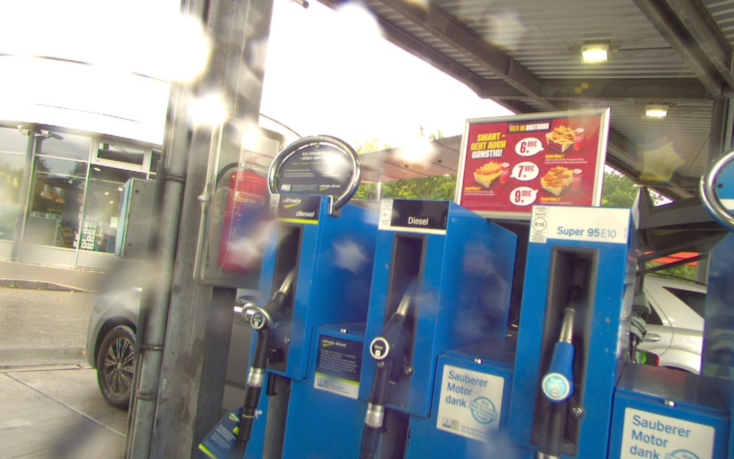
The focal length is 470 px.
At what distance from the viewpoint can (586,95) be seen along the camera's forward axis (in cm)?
126

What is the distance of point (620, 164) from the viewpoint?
1.28 m

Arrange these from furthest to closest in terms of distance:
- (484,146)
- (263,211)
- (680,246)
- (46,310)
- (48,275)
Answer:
1. (48,275)
2. (46,310)
3. (680,246)
4. (263,211)
5. (484,146)

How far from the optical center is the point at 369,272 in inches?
60.6

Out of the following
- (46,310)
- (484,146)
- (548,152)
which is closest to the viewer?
(548,152)

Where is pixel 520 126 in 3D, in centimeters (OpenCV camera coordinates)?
(41, -26, 126)

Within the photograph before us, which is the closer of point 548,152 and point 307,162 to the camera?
point 548,152

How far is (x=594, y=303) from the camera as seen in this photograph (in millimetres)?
2169

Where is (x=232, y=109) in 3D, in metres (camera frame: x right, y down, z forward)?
(-0.56, -0.48, 2.01)

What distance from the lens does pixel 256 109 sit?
2027mm

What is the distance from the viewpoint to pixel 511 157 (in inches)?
50.7

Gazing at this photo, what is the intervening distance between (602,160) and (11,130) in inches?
677

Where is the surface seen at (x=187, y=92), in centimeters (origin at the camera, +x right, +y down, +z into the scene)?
(-77, -56, 206)

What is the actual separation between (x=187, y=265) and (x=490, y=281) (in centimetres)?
129

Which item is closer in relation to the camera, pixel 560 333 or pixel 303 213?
pixel 303 213

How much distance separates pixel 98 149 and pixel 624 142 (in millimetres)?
14971

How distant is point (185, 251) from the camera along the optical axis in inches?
78.9

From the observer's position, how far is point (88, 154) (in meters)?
16.5

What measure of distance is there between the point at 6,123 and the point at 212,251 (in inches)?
610

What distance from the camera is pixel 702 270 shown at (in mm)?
1255

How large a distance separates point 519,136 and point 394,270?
632 mm

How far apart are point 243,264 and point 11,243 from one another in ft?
48.9

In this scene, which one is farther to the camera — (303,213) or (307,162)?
(307,162)
